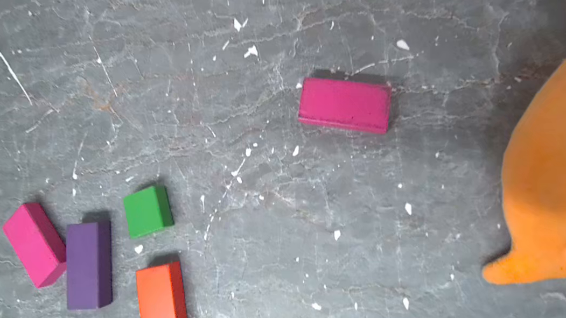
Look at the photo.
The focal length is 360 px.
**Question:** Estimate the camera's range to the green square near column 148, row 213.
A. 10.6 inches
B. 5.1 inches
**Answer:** A

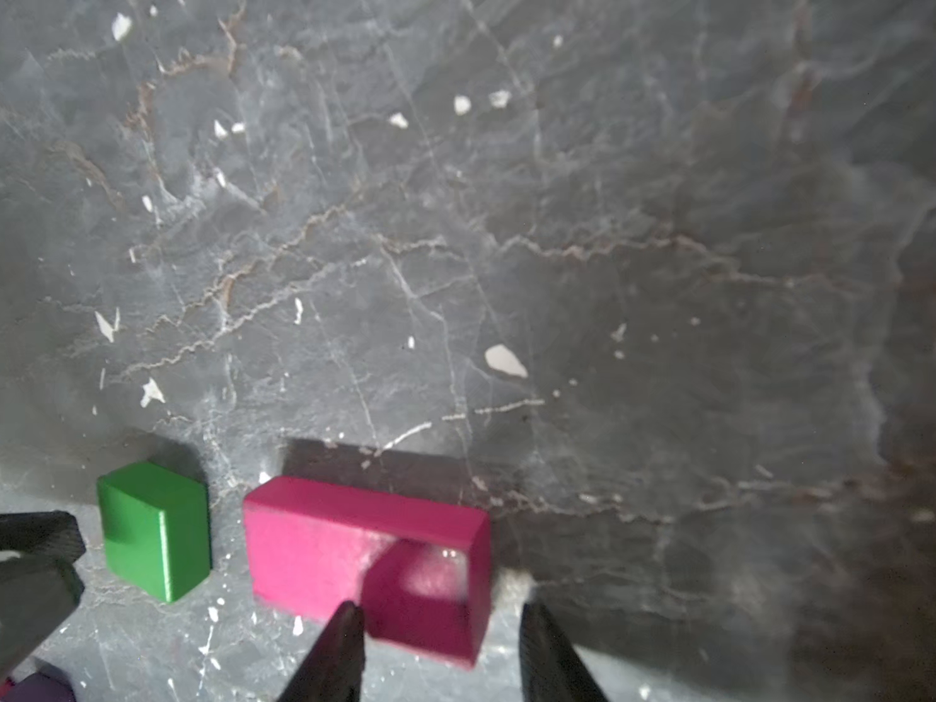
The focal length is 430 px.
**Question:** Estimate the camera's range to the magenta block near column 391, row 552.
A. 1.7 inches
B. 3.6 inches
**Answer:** B

